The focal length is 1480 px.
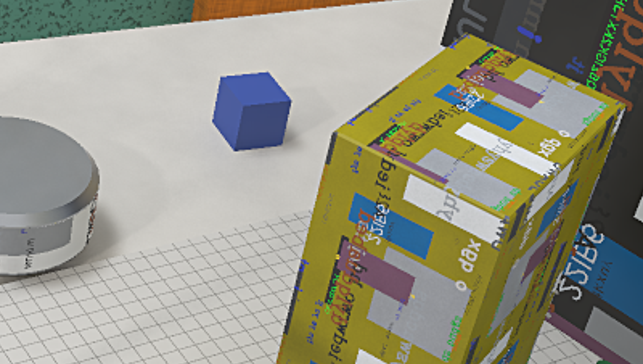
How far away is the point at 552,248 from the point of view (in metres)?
0.543

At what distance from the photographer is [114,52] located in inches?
32.92

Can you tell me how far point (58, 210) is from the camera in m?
0.646

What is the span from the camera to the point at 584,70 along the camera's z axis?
649 mm

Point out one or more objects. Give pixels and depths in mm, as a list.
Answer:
- can [4, 195]: 645 mm

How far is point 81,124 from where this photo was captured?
0.769m
